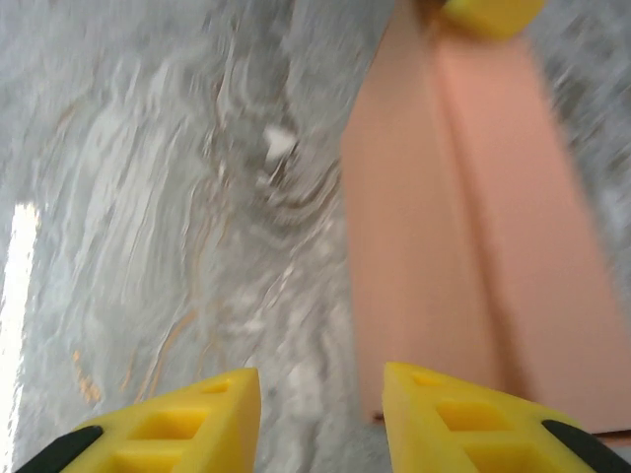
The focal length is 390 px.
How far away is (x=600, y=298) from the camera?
9.5 centimetres

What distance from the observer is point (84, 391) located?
156 millimetres

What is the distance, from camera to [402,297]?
0.135 metres

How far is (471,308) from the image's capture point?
9.5 centimetres

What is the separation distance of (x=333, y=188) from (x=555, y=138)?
0.120 meters

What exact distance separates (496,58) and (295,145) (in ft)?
0.409

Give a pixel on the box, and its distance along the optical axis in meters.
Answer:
(462, 197), 0.102 meters

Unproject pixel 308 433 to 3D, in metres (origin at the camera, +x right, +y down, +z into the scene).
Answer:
(-0.004, 0.085, 0.165)

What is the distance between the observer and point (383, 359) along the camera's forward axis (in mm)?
150

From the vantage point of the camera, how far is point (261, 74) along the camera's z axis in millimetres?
238

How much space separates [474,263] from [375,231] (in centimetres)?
7.4

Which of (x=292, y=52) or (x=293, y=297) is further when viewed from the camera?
(x=292, y=52)

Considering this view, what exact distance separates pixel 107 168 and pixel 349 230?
12.8 cm

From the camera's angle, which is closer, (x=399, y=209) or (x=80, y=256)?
(x=399, y=209)

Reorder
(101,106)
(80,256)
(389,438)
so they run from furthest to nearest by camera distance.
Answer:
(101,106) → (80,256) → (389,438)

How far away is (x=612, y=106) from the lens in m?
0.289

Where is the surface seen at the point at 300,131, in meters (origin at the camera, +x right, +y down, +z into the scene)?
(-0.010, -0.062, 0.227)

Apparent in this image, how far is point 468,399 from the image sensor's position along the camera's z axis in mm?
71
